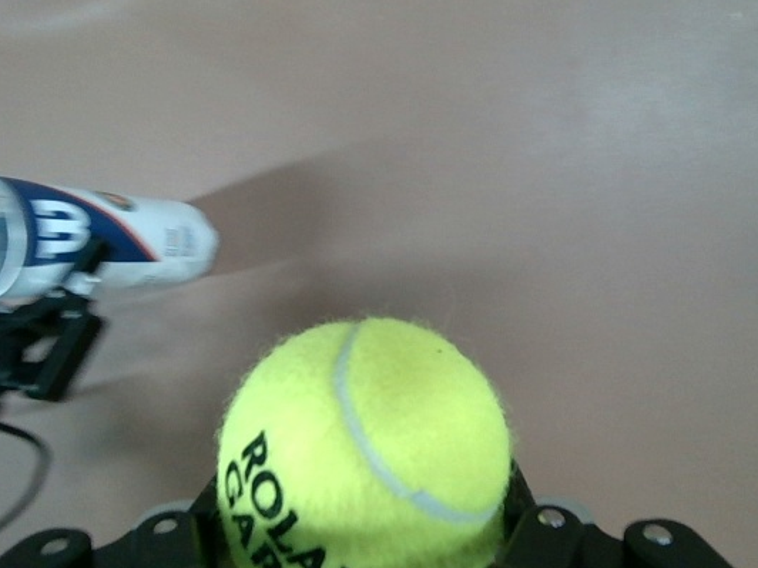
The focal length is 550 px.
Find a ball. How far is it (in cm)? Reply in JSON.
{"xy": [364, 479], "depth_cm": 10.0}
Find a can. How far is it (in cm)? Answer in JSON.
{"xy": [17, 231], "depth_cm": 30.8}
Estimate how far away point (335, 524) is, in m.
0.099
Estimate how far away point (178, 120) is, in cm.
49.9
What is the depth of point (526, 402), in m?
0.477
